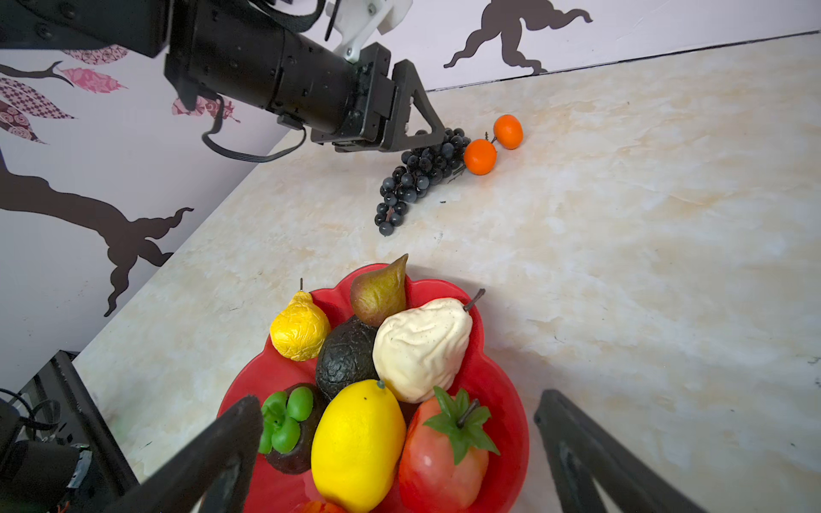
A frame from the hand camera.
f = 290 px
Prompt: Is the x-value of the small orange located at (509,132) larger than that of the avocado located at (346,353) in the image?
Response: Yes.

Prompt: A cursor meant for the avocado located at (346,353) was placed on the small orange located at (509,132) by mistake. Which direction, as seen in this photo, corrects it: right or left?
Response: Left.

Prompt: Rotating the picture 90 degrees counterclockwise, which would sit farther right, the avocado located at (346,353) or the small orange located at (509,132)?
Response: The avocado.

